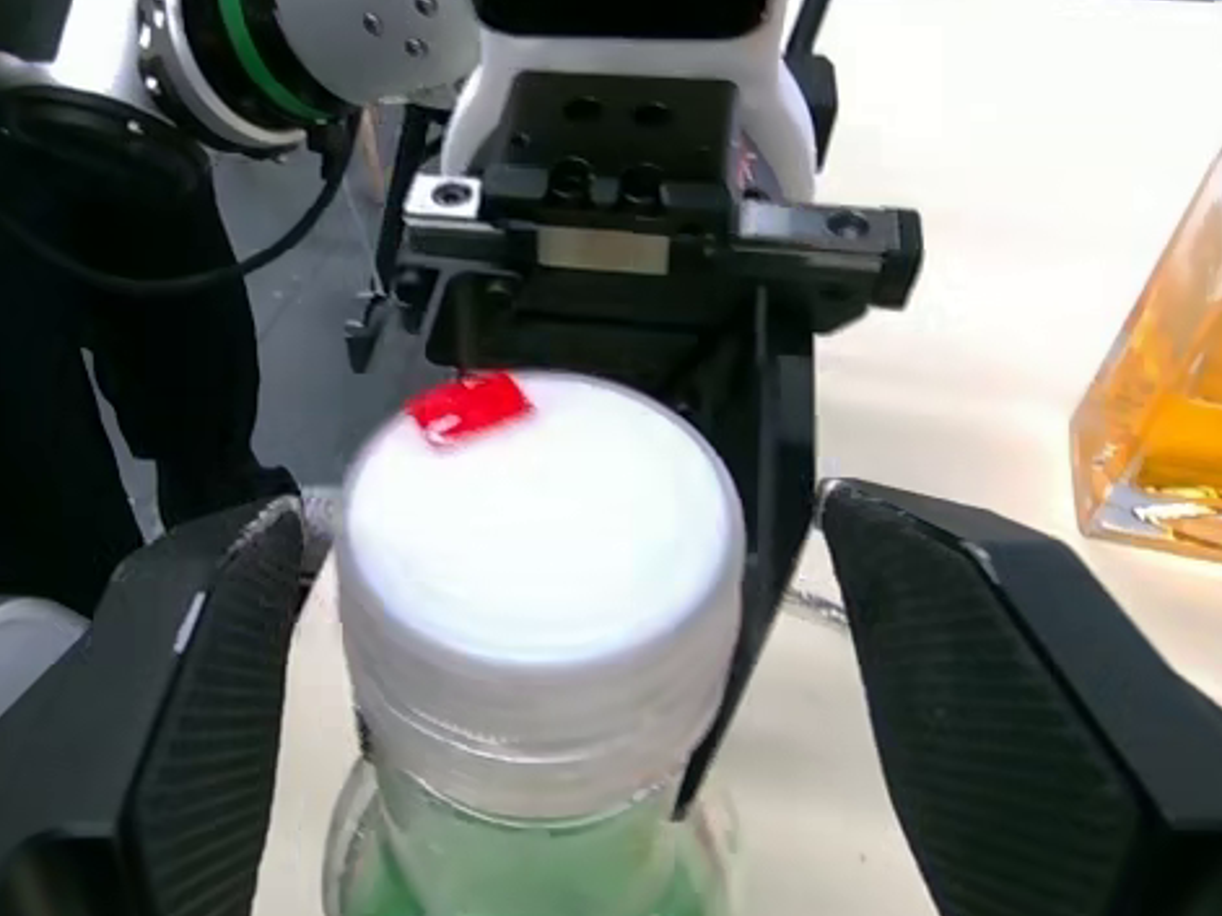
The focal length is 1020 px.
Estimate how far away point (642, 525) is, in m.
0.086
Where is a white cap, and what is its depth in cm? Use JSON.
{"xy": [546, 572], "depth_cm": 8.3}
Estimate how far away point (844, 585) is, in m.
0.104
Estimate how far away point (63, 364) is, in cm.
69.5
